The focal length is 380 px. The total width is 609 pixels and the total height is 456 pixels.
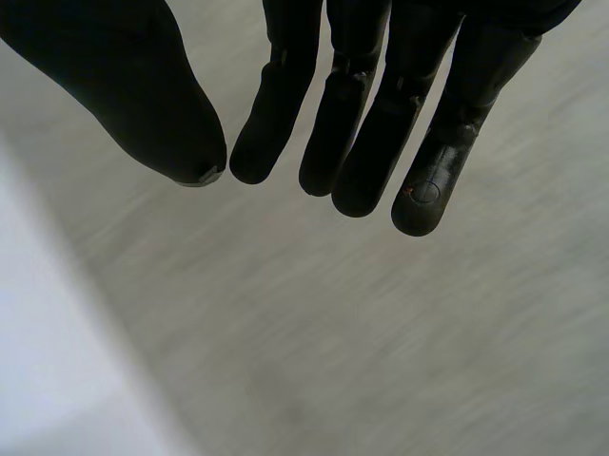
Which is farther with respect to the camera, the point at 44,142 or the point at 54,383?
the point at 44,142

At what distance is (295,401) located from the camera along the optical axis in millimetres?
518

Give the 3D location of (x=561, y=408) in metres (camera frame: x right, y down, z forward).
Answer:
(0.326, 0.231, 0.464)

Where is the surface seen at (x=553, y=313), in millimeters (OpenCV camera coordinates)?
(324, 115, 477)

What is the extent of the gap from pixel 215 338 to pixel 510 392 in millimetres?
402

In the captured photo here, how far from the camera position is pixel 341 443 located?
50.2 centimetres

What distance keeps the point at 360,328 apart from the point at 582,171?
36.1 cm

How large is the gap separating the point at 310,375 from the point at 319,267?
0.493ft

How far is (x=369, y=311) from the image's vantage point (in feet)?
1.690

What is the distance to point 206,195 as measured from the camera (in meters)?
0.573

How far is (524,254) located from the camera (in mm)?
491

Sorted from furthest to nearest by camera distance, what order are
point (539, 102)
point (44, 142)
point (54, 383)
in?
point (44, 142)
point (539, 102)
point (54, 383)

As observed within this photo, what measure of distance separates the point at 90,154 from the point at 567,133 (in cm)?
71.3

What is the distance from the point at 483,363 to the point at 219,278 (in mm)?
379

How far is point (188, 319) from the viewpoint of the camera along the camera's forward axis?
556 mm

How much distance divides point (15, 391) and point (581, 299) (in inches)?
25.60

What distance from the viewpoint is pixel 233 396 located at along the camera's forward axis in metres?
0.533

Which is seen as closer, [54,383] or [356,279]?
[54,383]

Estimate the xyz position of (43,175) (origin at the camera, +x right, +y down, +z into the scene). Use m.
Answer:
(-0.433, -0.084, 0.624)

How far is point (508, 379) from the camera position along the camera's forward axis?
1.567ft

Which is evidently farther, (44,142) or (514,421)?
(44,142)

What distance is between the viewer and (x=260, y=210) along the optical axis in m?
0.556

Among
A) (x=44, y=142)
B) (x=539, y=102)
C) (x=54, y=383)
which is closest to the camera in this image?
(x=54, y=383)
